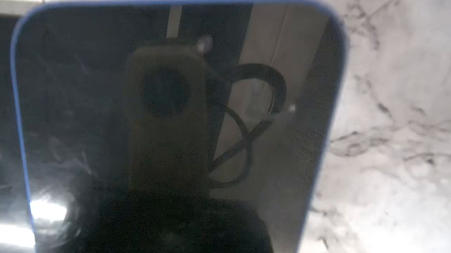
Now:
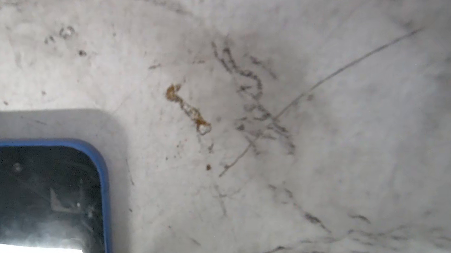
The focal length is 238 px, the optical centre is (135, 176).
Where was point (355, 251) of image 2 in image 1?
[411, 140]
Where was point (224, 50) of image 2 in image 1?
out of view
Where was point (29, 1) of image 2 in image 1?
out of view
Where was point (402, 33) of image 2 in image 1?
out of view
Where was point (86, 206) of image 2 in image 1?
moved
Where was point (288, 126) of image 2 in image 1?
[377, 25]
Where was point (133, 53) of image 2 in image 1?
out of view
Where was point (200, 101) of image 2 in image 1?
out of view
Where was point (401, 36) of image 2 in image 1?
out of view
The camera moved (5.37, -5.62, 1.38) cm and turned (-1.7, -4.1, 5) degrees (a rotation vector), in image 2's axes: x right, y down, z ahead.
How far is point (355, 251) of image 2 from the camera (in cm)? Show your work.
In image 1: (411, 140)
Lens distortion: small
Corrected for the turn = (411, 140) rotated by (1.7, 4.1, -5) degrees = (452, 102)
Shift in y = 102 − 251 = -149 px
Pixels from centre = 102 − 176 = -74 px
Depth = (focal length × move down − pixels from centre × move ahead) / shift = (238 × (-5.62) − (-74) × 1.38) / (-149) = (-1337.56 − (-102.12)) / (-149) = -1235.44 / (-149) = 8.3 cm
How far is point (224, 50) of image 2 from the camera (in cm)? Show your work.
In image 1: out of view, so can't triangulate
Depth ≈ 7.3 cm
